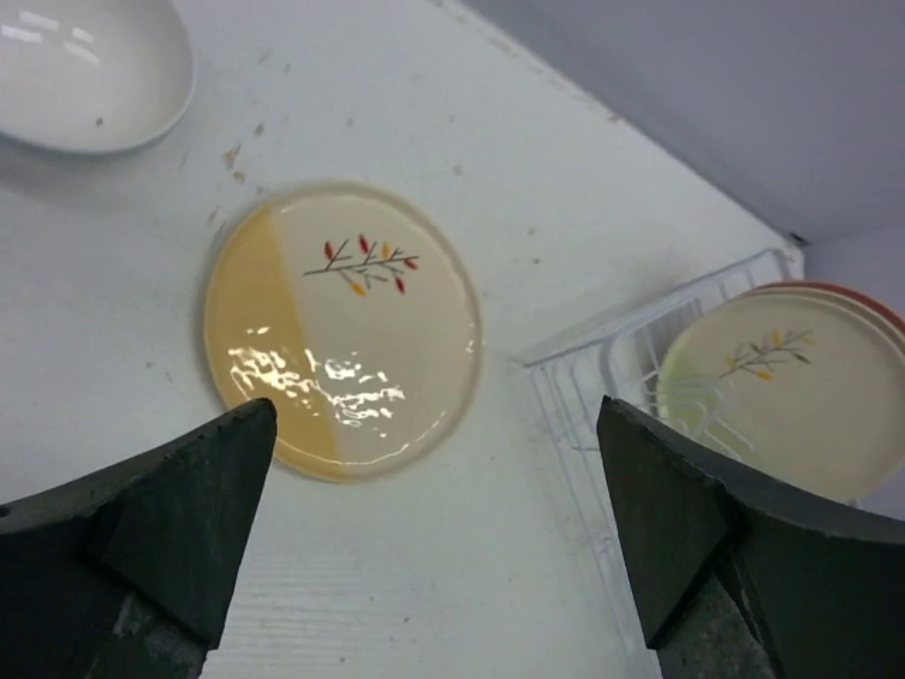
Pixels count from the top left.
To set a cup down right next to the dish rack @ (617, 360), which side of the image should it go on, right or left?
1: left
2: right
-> 2
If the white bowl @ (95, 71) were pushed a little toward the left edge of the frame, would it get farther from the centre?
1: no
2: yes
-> 2
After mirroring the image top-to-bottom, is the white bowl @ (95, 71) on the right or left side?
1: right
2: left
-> 2
